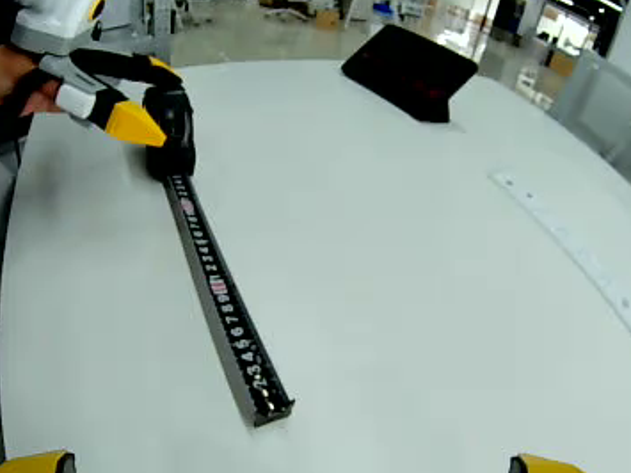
Q1. Looking at this photo, what's the depth of pixel (34, 431) in inches? No need to be exact.
A1. approx. 6 inches

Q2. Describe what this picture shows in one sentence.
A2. A black tape measure with its tape pulled out lies on a white table beside a yellow-tipped gripper at the upper left, with a dark stand-like object and a pale strip farther back and an indoor workspace in the background.

Q3. Estimate the camera's range to the blade at pixel (226, 310). I need it in inches. No need to be exact.
A3. approx. 10 inches

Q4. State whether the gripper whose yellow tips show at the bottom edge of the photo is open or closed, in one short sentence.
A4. The gripper is open.

Q5. Is pixel (194, 41) at a shallower depth than pixel (384, 127)? Reply YES or NO.
A5. NO

Q6. So which is further, pixel (598, 306) or pixel (61, 466)?
A6. pixel (598, 306)

